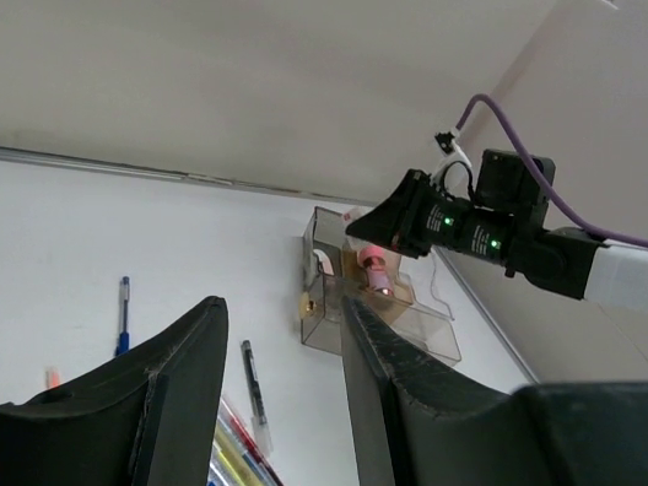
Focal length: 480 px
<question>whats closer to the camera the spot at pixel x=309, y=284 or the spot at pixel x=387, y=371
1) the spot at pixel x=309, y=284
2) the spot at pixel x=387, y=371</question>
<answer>2)</answer>
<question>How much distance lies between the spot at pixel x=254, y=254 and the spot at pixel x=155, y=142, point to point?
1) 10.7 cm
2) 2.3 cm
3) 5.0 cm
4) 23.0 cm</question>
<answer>4)</answer>
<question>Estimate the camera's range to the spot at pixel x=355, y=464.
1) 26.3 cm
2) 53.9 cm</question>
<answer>2)</answer>
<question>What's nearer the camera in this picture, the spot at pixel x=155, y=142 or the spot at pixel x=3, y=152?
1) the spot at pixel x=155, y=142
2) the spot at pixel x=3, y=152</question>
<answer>2)</answer>
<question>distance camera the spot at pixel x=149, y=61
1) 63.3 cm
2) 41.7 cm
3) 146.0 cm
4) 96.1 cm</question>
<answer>1)</answer>
